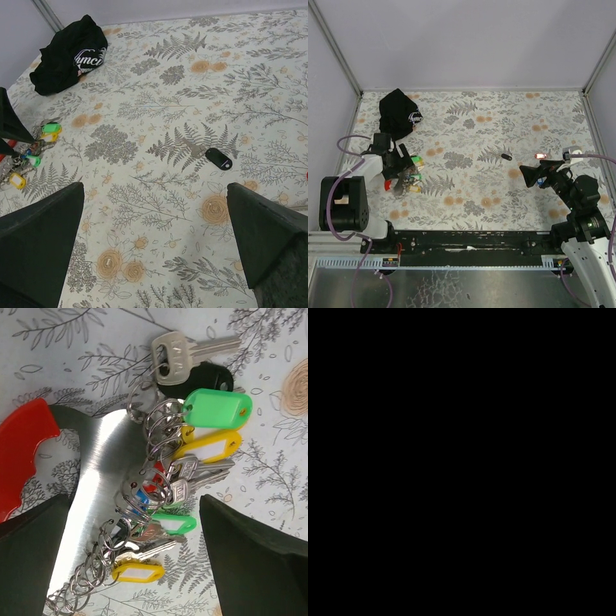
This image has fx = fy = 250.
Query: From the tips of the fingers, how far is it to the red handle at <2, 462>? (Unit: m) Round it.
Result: 0.07 m
